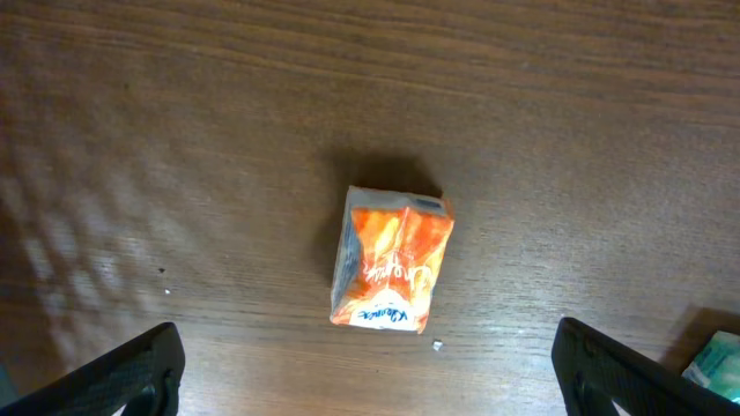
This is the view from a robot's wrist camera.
(1) If the orange packet at pixel (397,230) is handed over to where the green packet at pixel (712,371) sits, which way does it travel in the image, left or right?
(1) left
(2) right
Solution: 2
(2) Scanning the image left to right, which of the orange packet at pixel (397,230) or the green packet at pixel (712,371) would the arm reach last?
(1) the orange packet
(2) the green packet
Solution: 2
